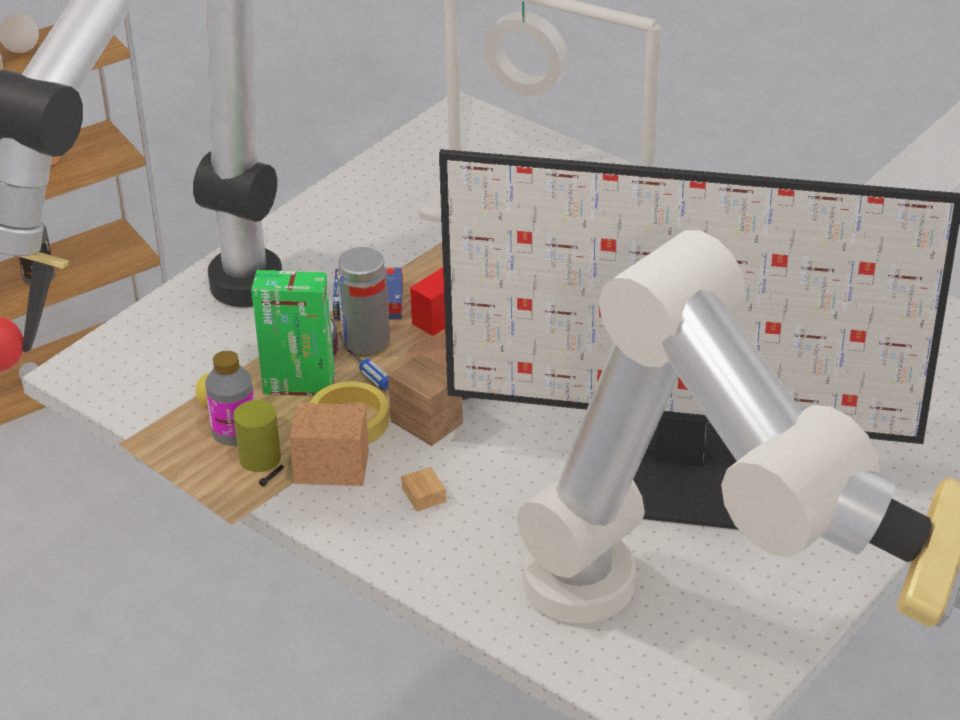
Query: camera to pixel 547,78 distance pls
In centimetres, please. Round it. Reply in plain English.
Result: About 259 cm.
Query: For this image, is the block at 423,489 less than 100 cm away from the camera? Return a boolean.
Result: false
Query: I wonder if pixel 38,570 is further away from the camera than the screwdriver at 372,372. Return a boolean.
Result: true
